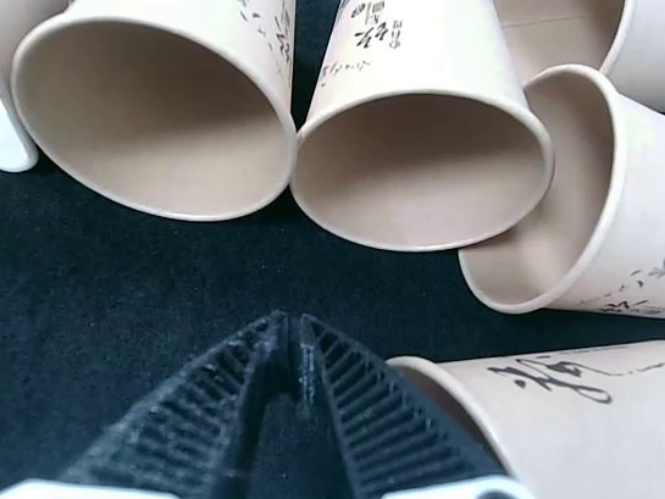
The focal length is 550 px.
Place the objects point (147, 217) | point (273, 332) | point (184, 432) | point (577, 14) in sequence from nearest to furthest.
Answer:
point (184, 432)
point (273, 332)
point (147, 217)
point (577, 14)

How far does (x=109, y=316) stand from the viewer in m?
0.160

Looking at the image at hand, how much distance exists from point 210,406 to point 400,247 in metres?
0.097

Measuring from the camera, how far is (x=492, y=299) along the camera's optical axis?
175 millimetres

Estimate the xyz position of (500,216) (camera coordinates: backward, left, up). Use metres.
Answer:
(-0.173, -0.052, 0.010)

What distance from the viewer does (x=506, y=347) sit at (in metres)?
0.179

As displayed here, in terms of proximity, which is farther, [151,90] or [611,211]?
[151,90]

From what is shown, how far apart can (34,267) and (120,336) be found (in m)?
0.032

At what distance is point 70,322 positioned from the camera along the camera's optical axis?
0.516ft

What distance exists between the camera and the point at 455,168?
0.188m

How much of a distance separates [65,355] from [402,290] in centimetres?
10.1

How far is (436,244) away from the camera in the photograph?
0.180m

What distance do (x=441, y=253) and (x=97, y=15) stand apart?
0.399ft

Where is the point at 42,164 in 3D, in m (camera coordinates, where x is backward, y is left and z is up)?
(-0.172, 0.090, 0.027)

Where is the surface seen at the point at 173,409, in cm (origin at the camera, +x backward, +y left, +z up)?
(-9.6, 2.7, -2.8)

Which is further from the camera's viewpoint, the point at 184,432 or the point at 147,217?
the point at 147,217

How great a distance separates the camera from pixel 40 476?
142 mm

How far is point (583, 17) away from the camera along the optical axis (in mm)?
212

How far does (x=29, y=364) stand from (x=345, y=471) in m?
0.106

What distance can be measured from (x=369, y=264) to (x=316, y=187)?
1.23 inches

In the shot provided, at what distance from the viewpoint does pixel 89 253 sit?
0.165 metres

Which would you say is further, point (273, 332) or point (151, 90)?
point (151, 90)

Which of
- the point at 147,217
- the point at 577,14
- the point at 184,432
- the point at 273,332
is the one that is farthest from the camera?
the point at 577,14
